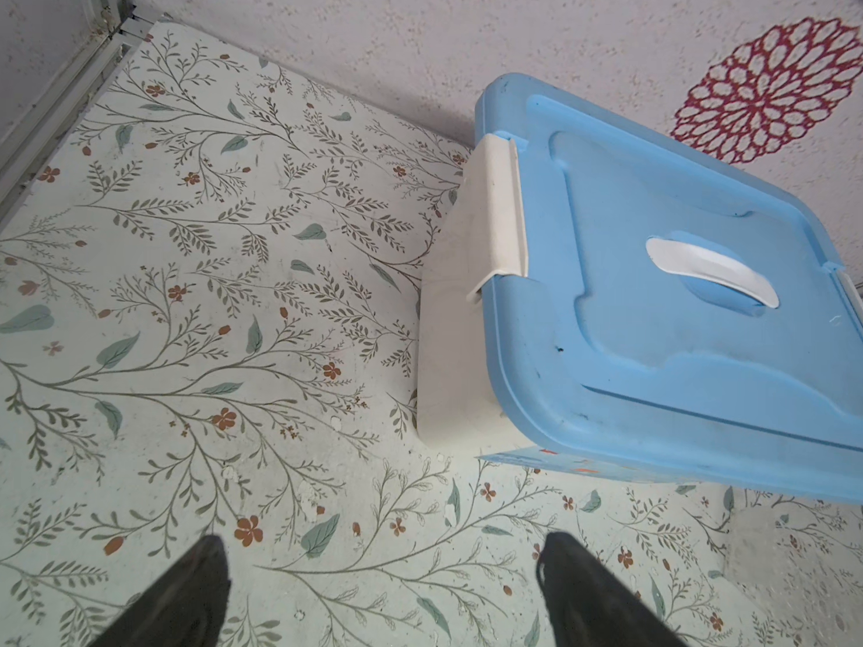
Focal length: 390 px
| required lateral move for the handle near (682, 259) | Right |
| TCP lateral offset to the blue lid | Right: 15cm |
| the handle near (682, 259) along-axis offset from the gripper tips | 18cm |
| depth reading for the blue lid | 21cm |
| TCP vertical move in camera frame for the handle near (682, 259) | Up |
